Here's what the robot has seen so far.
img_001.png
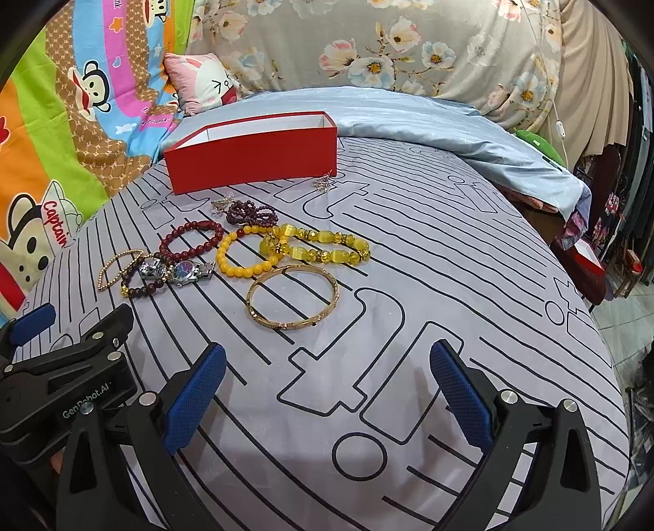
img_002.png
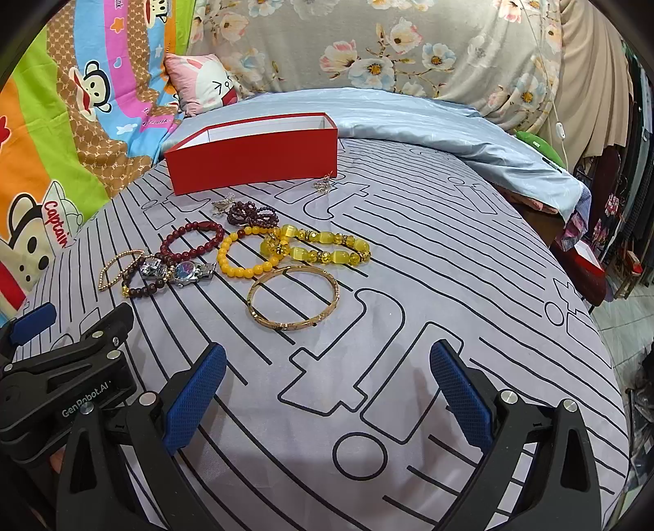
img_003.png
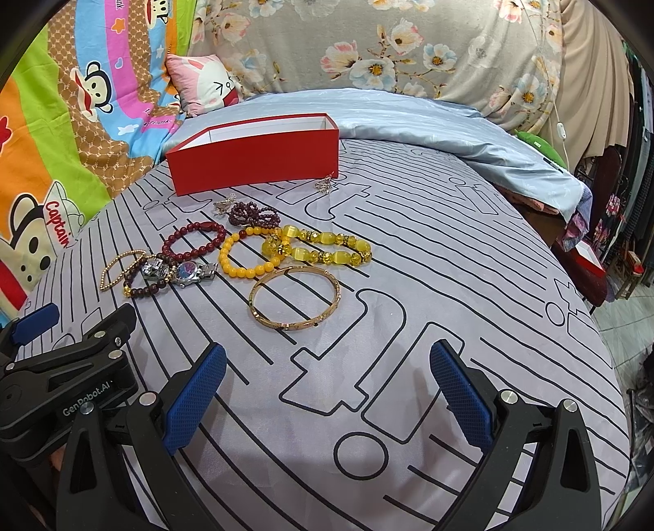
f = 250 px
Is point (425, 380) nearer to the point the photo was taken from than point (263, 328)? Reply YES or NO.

YES

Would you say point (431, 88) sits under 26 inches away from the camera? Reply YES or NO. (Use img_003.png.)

NO

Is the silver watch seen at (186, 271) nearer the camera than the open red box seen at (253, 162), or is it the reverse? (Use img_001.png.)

the silver watch

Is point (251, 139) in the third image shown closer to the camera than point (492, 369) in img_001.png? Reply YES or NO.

NO

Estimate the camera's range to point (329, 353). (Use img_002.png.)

about 5.5 inches

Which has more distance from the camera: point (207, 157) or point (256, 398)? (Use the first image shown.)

point (207, 157)

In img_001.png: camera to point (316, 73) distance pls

about 36.8 inches

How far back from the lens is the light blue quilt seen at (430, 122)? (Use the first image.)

about 21.9 inches

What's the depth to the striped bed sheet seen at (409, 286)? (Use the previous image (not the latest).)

about 6.9 inches

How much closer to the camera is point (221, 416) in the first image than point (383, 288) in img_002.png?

2.6 inches

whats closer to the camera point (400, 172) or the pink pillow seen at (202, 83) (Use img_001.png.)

point (400, 172)

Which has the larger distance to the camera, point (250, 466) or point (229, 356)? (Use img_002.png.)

point (229, 356)

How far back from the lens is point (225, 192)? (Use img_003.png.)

about 11.4 inches

